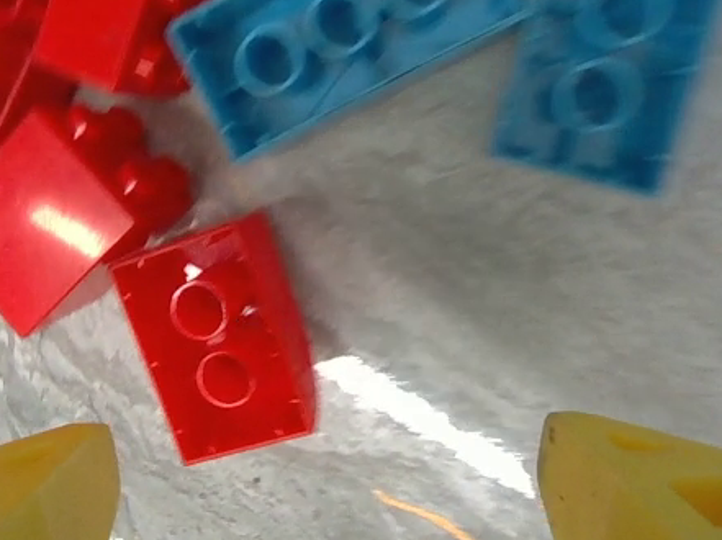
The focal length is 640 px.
Prompt: What gripper opening do I need for the red two-stud brick? Roughly is fine.
Response: 0.04 m

Prompt: Could you estimate how far the red two-stud brick is from the camera? Roughly is fine.
Response: 0.14 m

